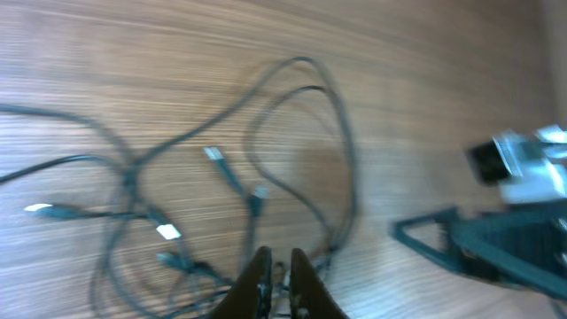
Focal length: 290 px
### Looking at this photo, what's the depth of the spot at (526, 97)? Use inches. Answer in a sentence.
Looking through the camera, the spot at (526, 97) is about 23.2 inches away.

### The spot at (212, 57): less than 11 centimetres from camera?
no

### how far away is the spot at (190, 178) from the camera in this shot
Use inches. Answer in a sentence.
The range from the camera to the spot at (190, 178) is 10.0 inches.

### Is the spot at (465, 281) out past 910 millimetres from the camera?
no

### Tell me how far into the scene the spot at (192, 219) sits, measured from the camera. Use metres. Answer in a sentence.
Measured from the camera, the spot at (192, 219) is 0.252 metres away.

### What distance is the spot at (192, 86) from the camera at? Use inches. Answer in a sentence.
The spot at (192, 86) is at a depth of 10.5 inches.

